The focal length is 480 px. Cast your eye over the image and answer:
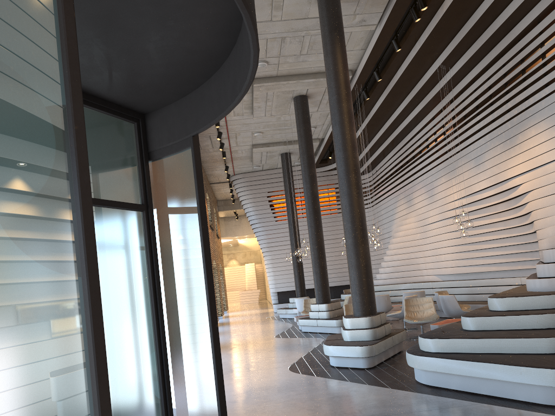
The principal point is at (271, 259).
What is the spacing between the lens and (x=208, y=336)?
3238 mm

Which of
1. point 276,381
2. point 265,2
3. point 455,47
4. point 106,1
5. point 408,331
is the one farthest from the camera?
point 408,331

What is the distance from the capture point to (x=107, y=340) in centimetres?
298

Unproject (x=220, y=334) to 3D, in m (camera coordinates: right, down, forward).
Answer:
(-1.52, 2.21, 14.10)

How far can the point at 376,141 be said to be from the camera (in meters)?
15.6

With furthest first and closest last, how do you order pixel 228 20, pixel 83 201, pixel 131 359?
pixel 131 359, pixel 228 20, pixel 83 201

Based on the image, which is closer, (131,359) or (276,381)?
(131,359)

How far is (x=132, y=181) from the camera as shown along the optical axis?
3.35 meters

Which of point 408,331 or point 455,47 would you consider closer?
point 455,47

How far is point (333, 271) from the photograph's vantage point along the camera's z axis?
20.2m

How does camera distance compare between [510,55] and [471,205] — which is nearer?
[510,55]

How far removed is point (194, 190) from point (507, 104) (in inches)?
313

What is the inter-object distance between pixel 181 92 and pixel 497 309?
4715 millimetres

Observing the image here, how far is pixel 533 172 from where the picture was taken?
8.46 m

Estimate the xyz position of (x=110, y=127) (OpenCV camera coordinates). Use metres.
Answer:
(-1.09, -0.89, 3.22)

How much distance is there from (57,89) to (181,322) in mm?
2560

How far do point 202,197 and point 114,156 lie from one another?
65cm

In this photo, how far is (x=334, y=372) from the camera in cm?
695

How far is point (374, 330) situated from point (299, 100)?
23.3 feet

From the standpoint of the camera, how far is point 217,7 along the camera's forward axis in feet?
7.38

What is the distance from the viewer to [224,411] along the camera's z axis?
317 centimetres

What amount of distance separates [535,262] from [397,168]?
6818mm

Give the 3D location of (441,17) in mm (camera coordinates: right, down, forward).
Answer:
(3042, -4333, 8548)
